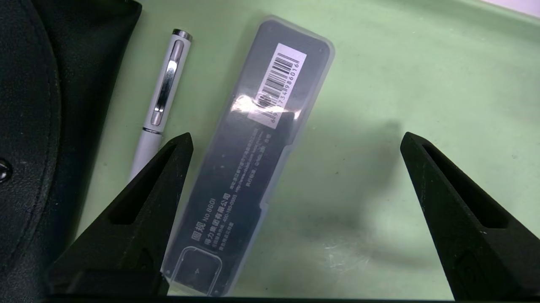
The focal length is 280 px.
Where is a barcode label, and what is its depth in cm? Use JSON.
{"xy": [280, 78], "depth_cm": 11.9}
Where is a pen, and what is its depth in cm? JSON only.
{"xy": [180, 39], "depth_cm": 12.7}
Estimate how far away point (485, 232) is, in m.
0.07
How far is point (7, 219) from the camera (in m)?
0.11
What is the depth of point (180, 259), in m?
0.12
